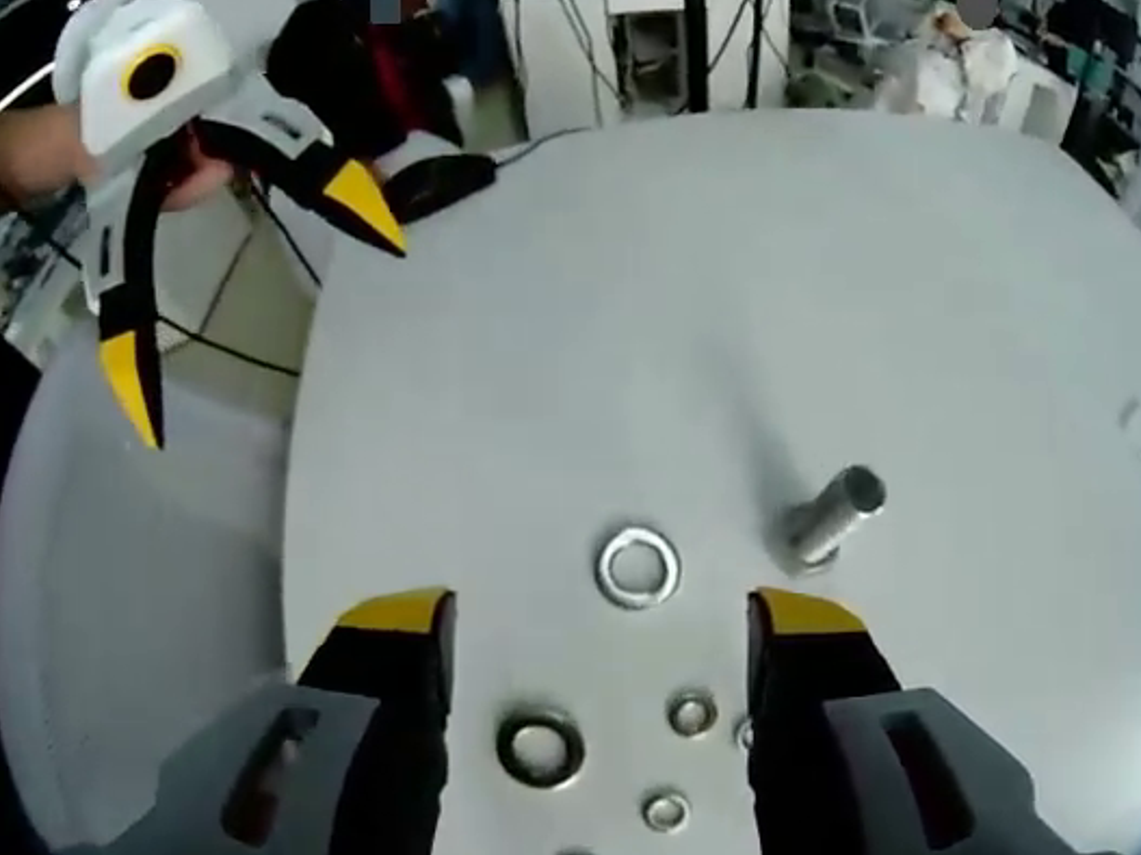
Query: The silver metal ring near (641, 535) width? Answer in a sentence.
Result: To grasp the silver metal ring near (641, 535), the gripper must open about 0.034 m.
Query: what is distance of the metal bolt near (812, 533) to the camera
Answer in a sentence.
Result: Measured from the camera, the metal bolt near (812, 533) is 0.140 m away.
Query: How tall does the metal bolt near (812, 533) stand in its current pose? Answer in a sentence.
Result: As it sits, the metal bolt near (812, 533) is 0.068 m tall.
